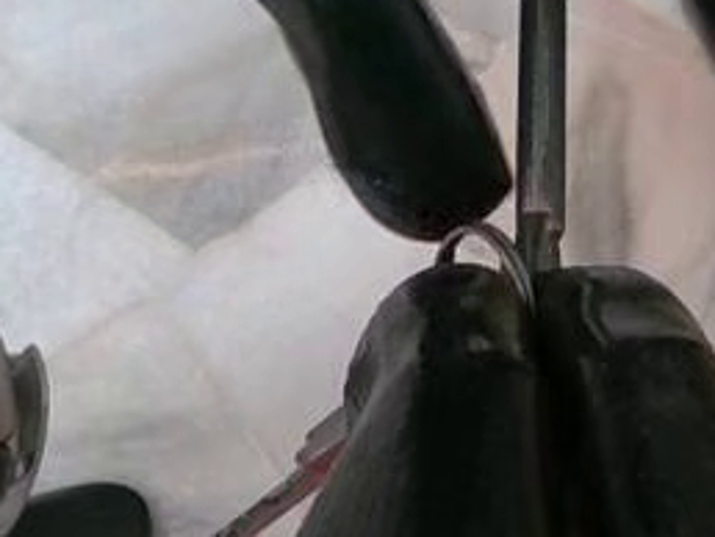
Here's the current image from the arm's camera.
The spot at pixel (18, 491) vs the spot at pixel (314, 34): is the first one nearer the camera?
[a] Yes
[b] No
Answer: [b]
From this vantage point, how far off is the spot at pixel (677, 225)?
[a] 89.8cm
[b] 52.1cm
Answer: [a]
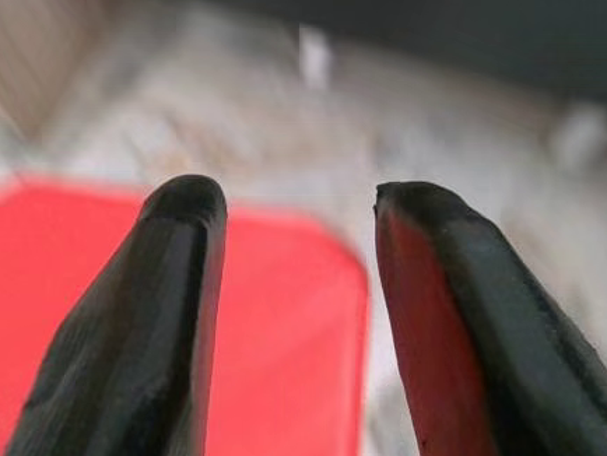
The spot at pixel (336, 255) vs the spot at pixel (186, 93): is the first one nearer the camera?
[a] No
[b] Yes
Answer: [b]
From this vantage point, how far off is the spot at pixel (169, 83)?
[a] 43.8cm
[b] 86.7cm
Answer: [b]
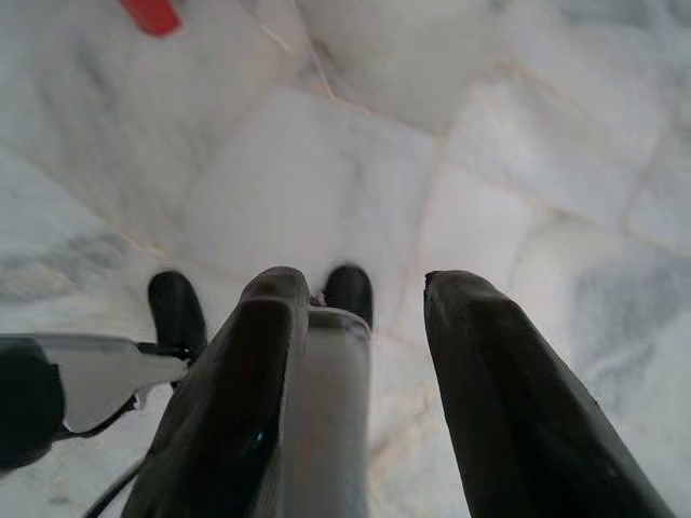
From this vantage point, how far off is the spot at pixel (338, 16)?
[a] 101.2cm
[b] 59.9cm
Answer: [b]
